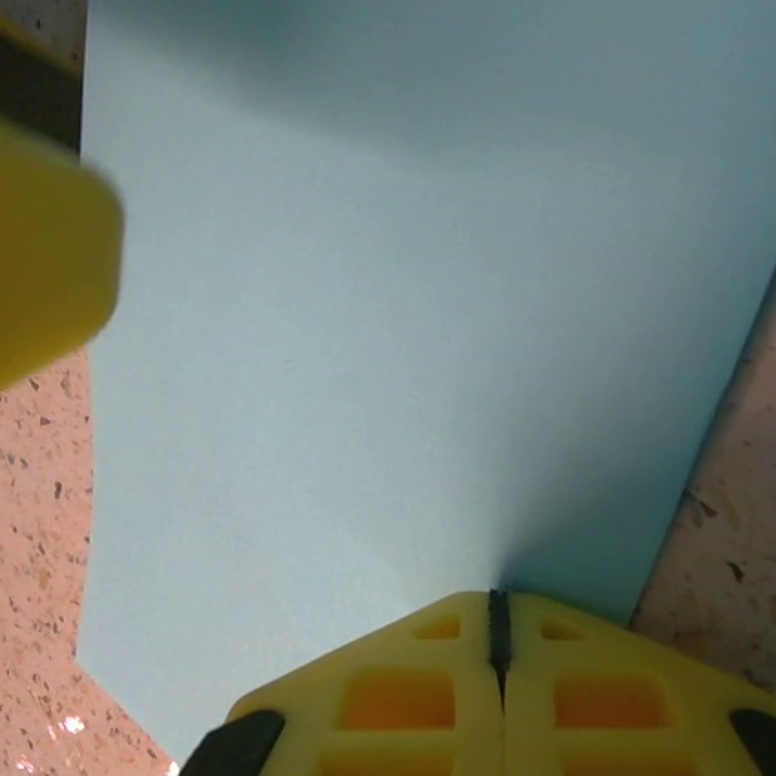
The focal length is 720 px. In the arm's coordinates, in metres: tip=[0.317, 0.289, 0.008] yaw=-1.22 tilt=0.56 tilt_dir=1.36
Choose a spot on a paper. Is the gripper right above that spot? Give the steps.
Paper: pixel (437, 251)
Spot straight below the gripper: (511, 627)
Offset right in the image ≈ -0.010 m
Offset up in the image ≈ 0.049 m
Image right, in the arm's axes = (cos(yaw), sin(yaw)) = (cos(-1.22), sin(-1.22)) = (0.344, -0.939)
Image up, in the arm's axes = (-sin(yaw), cos(yaw)) = (0.939, 0.344)
Move = offset right × image right + offset up × image up = -0.010 × (0.344, -0.939) + 0.049 × (0.939, 0.344) = (0.043, 0.026) m
New position = tip + move = (0.317, 0.289) + (0.043, 0.026) = (0.360, 0.315) m
Distance to move = √(0.043² + 0.026²) = 0.050 m
Lined up (within 0.02 m)? 0.050 ≥ 0.02, so no
